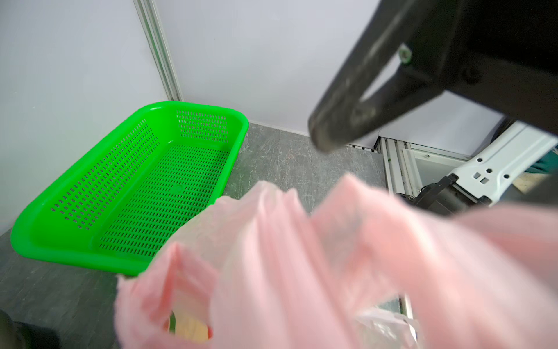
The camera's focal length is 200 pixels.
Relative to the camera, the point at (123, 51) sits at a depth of 52.3 cm.
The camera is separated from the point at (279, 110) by 64.9 cm.
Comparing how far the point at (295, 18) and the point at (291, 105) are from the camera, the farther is the point at (291, 105).
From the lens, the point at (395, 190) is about 49.5 cm away.
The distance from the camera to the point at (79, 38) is 42.7 cm.
